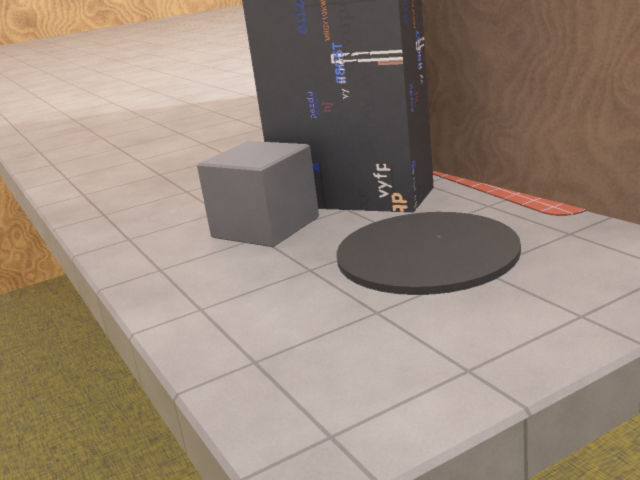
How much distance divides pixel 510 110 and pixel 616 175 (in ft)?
0.23

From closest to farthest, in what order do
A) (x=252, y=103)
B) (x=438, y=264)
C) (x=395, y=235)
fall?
(x=438, y=264) → (x=395, y=235) → (x=252, y=103)

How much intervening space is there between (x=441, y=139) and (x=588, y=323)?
0.20 metres

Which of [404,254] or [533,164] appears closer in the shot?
[404,254]

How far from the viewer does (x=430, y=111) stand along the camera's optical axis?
44.5cm

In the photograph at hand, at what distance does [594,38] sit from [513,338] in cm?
15.8

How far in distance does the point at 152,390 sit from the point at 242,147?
0.521ft

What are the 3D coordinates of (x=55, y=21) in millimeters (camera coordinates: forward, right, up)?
(1850, -682, 563)

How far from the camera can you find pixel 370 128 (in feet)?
1.28

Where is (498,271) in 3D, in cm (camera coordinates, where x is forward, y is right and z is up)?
(31.5, 7.8, -1.4)

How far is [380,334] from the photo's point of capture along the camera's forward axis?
0.28 metres

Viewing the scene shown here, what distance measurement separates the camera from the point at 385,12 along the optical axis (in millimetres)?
361

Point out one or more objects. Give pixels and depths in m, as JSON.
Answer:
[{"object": "cube", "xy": [259, 192], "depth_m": 0.367}]

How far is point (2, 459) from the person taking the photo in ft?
4.23

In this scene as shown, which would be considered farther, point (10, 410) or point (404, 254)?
point (10, 410)

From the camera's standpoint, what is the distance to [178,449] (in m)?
1.25

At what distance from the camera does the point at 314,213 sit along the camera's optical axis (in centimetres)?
40.5

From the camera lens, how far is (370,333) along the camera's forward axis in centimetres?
28.5
